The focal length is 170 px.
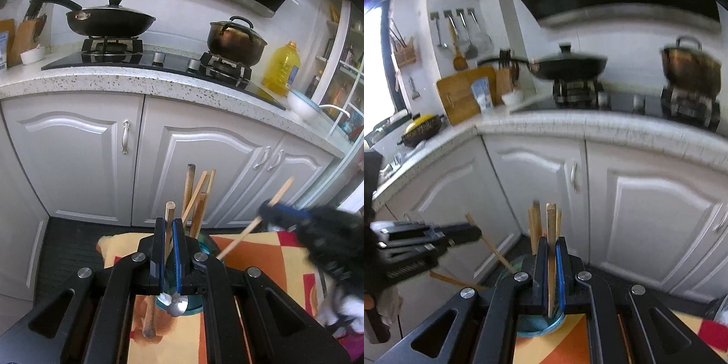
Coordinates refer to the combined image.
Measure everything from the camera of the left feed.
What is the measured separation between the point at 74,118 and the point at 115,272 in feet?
1.428

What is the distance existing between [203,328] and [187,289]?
306mm

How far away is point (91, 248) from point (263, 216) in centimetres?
82.7

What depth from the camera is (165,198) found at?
679 millimetres

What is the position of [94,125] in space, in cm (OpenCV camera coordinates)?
(-22.4, -14.8, 39.1)

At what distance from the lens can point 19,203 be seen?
0.429 m

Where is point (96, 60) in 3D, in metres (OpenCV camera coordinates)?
(-0.225, -0.334, 0.339)

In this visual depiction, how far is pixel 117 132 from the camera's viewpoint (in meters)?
0.420

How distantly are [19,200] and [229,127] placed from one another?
30.54 inches

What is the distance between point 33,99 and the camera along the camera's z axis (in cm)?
27.9

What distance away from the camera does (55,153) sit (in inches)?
16.82

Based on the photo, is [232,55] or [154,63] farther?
[232,55]

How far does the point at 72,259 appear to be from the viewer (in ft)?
2.126

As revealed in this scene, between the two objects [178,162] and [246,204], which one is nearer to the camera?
[178,162]

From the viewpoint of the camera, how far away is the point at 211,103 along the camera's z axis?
1.203 ft

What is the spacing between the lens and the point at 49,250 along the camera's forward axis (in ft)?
2.043

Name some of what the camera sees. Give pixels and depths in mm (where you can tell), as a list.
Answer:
- checked cloth [254, 252]: 395 mm
- metal spoon [178, 304]: 159 mm
- round wooden stick [169, 213]
